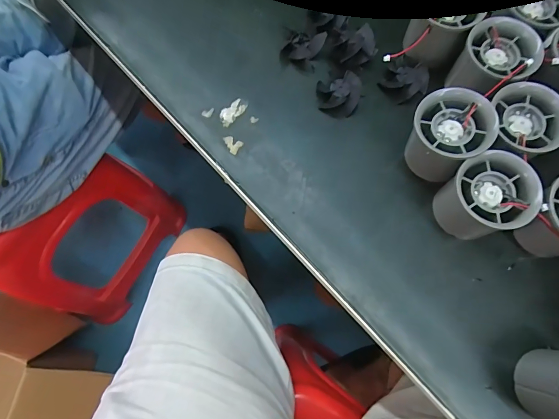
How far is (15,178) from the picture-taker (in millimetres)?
493

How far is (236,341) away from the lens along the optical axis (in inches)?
17.53

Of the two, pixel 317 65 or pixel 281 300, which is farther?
pixel 281 300

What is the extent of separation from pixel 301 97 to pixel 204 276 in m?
0.267

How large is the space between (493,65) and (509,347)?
218mm

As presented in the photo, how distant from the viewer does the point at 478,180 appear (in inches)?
10.13

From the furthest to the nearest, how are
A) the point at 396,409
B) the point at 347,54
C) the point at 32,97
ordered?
the point at 32,97 > the point at 396,409 > the point at 347,54

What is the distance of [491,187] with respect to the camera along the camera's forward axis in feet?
0.848

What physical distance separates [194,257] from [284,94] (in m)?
0.259

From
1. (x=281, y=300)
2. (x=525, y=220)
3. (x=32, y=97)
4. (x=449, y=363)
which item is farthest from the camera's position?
(x=281, y=300)

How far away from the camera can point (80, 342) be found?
2.723 feet

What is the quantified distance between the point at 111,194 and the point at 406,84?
24.77 inches

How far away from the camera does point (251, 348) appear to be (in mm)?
456

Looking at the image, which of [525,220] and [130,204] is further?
[130,204]

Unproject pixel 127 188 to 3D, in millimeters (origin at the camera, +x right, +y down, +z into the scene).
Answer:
(-339, -47, 802)

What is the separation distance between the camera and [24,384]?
2.238ft

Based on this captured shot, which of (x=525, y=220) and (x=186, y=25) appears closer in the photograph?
(x=525, y=220)

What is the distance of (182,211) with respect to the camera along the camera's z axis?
3.495 feet

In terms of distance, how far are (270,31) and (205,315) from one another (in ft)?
1.087

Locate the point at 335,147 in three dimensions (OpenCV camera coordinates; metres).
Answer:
(0.049, -0.055, 0.316)

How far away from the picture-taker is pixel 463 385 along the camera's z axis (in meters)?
0.265

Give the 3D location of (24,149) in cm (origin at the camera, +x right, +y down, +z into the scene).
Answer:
(-34.5, -8.1, 48.7)
